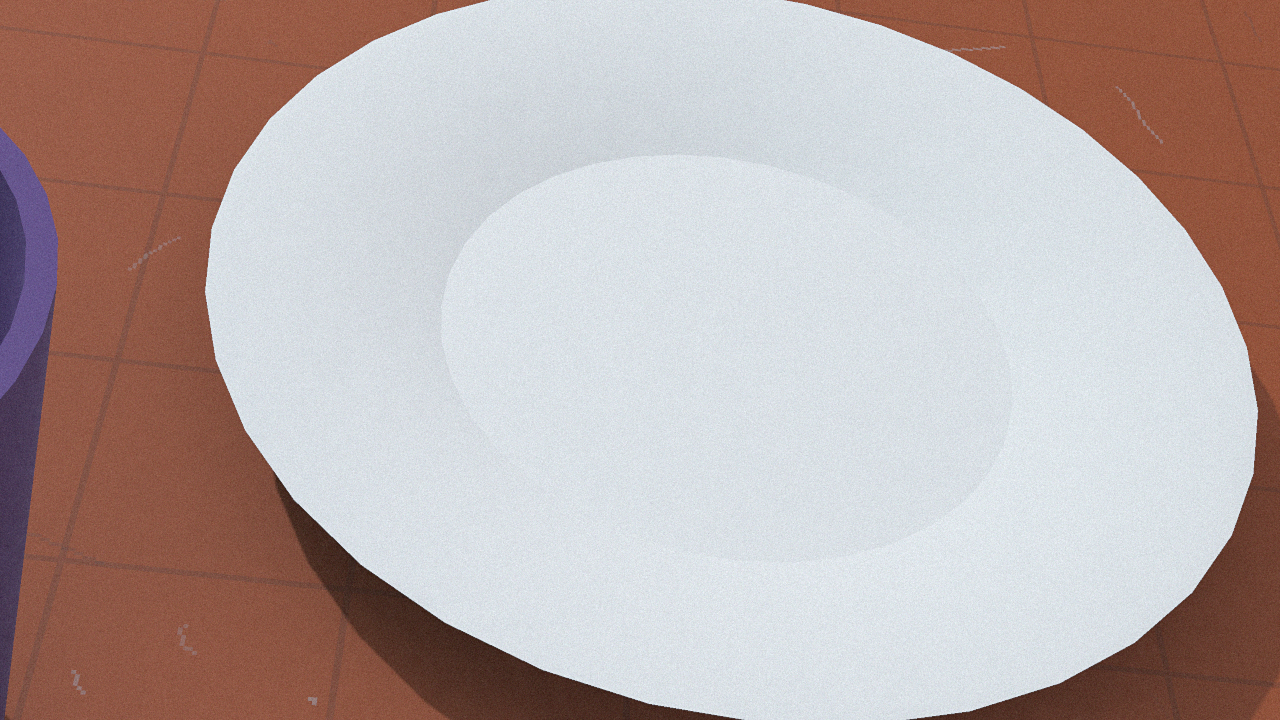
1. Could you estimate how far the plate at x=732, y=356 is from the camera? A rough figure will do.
about 32 cm
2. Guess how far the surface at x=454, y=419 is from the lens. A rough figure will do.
about 30 cm
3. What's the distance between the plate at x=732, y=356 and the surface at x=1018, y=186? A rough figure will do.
about 7 cm
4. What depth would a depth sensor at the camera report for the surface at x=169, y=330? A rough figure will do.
about 31 cm
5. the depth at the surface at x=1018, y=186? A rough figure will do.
about 35 cm
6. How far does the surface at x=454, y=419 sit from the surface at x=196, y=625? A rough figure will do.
about 5 cm
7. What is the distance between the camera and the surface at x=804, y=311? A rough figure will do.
about 33 cm
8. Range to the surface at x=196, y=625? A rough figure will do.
about 28 cm
